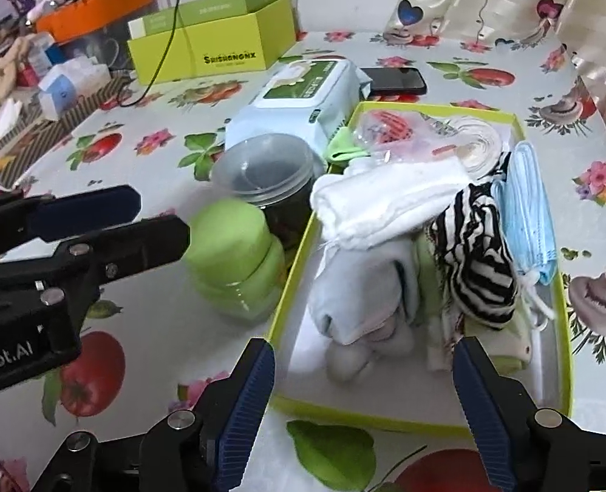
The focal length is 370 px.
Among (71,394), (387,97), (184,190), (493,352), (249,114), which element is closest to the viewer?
(493,352)

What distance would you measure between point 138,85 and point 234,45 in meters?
0.23

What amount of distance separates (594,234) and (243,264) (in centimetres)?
25.4

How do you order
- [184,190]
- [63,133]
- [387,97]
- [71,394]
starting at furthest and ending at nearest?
[63,133] > [387,97] > [184,190] > [71,394]

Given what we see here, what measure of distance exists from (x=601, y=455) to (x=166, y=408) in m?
0.22

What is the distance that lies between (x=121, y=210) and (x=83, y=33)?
70.4 cm

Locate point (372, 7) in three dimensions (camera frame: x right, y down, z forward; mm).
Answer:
(107, -423, 556)

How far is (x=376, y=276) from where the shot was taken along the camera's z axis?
17.7cm

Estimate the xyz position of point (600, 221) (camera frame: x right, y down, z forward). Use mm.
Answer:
(232, -21, 225)

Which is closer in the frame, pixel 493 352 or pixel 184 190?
pixel 493 352

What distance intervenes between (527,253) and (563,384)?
0.07m

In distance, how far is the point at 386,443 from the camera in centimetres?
16.8

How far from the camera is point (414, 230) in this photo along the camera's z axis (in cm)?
20.0

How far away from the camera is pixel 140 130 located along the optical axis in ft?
1.52

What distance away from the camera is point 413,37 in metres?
0.56

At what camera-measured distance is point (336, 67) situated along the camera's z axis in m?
0.33

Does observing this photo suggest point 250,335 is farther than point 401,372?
Yes

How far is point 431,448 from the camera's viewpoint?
0.16 metres

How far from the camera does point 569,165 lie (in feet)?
0.90

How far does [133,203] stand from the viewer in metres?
0.17

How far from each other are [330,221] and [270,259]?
4.4 cm

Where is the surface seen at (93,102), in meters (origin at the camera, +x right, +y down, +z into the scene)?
(-0.395, -0.258, 0.573)
